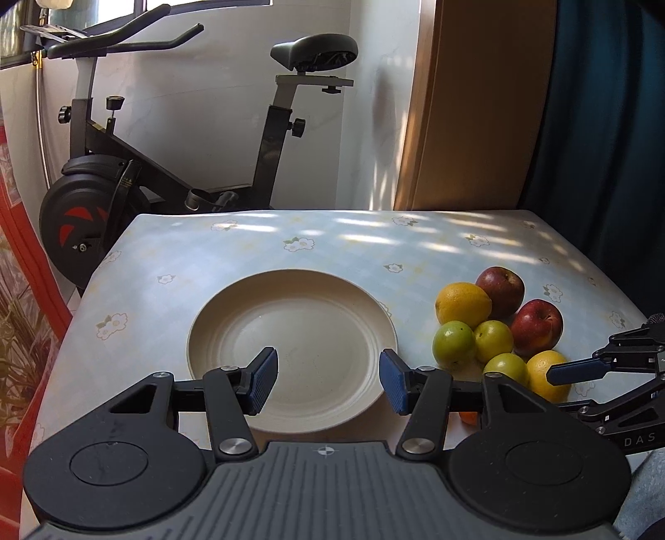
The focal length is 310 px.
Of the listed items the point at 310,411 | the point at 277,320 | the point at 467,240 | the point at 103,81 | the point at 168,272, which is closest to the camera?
the point at 310,411

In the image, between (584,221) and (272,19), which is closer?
(584,221)

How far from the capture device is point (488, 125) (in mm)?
517

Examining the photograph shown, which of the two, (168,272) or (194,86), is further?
(194,86)

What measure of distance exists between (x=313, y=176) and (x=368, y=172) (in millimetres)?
367

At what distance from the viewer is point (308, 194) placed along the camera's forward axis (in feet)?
3.945

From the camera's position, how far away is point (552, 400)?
0.717 ft

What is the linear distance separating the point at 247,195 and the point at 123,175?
38.1 cm

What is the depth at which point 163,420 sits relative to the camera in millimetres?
64

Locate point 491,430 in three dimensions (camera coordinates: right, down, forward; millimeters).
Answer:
(39, 37, 61)

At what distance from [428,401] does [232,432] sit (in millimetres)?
54

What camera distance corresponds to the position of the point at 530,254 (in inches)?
18.95

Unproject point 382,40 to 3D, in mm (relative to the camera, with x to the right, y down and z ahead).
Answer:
(131, -616, 609)

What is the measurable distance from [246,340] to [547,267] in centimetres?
50.5

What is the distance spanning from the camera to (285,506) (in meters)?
0.043

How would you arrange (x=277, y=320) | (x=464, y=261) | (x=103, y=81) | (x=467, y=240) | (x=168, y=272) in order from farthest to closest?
(x=103, y=81) → (x=467, y=240) → (x=464, y=261) → (x=168, y=272) → (x=277, y=320)

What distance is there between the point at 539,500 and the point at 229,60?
116.8 cm

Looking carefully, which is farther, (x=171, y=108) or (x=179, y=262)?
(x=171, y=108)

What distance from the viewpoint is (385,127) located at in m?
0.694

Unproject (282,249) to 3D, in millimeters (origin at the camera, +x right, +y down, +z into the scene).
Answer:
(-71, -44, 440)

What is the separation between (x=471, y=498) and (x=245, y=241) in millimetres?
450

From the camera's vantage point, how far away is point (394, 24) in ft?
1.730

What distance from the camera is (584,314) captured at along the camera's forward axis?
1.179 ft
